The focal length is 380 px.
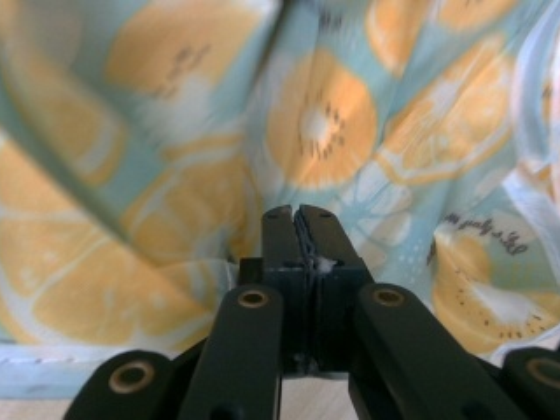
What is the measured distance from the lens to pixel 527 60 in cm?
13.7

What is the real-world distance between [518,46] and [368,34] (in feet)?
0.183

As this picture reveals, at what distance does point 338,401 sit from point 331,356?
1.83 inches

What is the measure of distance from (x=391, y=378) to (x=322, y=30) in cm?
11.6

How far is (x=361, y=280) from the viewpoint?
80 mm

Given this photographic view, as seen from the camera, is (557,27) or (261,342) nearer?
(261,342)

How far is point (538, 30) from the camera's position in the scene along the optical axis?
0.144m

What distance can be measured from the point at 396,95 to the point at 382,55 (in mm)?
14

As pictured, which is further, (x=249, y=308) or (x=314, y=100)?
(x=314, y=100)

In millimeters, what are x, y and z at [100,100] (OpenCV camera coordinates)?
(-51, -31, 105)

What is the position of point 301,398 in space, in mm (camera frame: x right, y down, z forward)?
(7, 60, 121)

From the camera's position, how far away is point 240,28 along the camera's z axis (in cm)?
11.3

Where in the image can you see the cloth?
(315,132)

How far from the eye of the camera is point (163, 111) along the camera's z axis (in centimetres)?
11.1

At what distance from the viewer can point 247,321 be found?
66mm

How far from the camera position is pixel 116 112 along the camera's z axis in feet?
0.354

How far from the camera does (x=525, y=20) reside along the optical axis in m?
0.144

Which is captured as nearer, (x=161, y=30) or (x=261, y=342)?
(x=261, y=342)
